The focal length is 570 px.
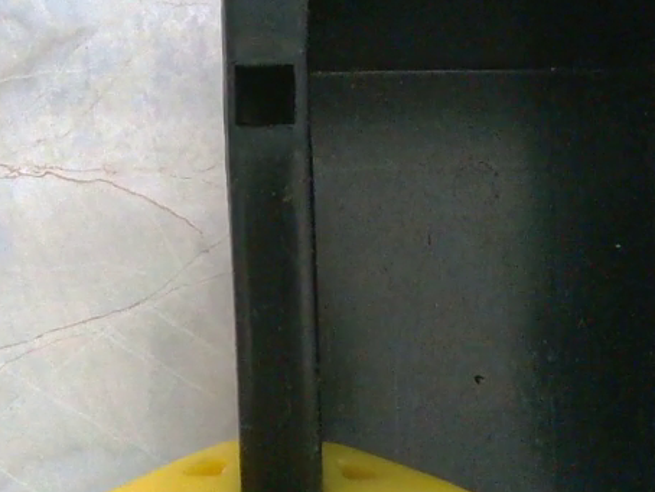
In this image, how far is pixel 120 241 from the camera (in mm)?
138

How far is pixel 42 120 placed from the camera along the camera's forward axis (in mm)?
135

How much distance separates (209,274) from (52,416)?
54 millimetres

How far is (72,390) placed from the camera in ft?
0.45

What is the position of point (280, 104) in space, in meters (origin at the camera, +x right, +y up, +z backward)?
(-0.005, 0.016, -0.063)

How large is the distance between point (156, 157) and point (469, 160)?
7.7 centimetres

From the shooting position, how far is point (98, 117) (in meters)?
0.14

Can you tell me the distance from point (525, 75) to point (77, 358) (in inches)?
5.12

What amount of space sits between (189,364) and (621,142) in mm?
119

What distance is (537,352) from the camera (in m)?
0.14

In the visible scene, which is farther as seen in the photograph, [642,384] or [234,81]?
[642,384]

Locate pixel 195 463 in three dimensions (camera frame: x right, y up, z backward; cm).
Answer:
(-1.9, -3.1, -7.8)

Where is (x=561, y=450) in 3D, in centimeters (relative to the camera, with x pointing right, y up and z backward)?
(5.7, -5.0, -14.2)

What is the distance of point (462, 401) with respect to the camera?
0.461ft

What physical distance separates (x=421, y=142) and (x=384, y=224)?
2.2cm

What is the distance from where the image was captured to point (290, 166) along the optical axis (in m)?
0.06

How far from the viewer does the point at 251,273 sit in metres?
0.07

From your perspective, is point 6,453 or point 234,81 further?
point 6,453

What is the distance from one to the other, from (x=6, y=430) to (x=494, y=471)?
0.12m

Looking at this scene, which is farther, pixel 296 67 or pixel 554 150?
pixel 554 150

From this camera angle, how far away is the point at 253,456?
66 mm
